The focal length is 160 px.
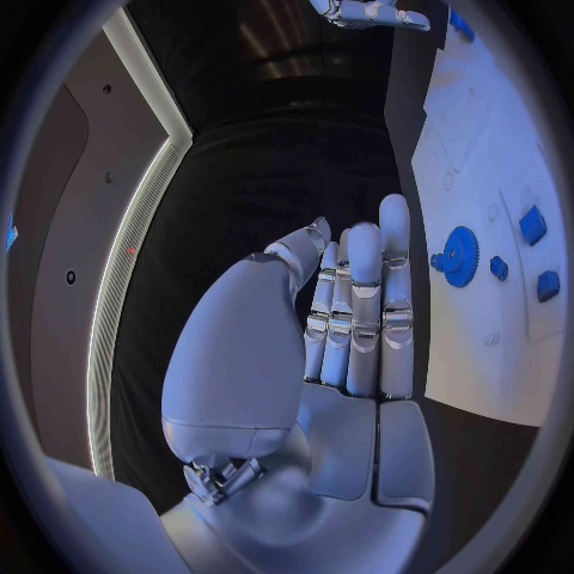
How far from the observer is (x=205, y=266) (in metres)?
0.78

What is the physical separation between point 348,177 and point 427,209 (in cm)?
58.2

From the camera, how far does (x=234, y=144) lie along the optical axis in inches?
38.76

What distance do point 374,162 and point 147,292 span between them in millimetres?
1534

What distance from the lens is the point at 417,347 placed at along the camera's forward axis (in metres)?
0.24

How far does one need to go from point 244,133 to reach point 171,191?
0.71 m

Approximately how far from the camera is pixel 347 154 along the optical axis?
0.74m

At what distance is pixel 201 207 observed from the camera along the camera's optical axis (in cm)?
89.5

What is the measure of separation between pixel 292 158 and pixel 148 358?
51.05 inches

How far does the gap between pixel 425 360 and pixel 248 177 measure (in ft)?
3.31

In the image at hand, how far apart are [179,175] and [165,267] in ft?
2.39

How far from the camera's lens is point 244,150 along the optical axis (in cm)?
93.4

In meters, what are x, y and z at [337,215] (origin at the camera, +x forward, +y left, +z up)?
(0.677, -0.212, 0.254)

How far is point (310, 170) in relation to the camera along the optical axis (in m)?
0.77

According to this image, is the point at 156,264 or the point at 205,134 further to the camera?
the point at 205,134

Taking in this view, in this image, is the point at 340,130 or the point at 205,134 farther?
the point at 205,134

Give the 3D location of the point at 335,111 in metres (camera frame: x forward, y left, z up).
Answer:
(0.845, -0.314, 0.966)

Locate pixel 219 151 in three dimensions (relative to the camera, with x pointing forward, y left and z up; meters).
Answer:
(1.013, 0.537, 0.833)

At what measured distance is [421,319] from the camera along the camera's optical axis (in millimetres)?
243

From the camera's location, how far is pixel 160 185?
105.4 centimetres
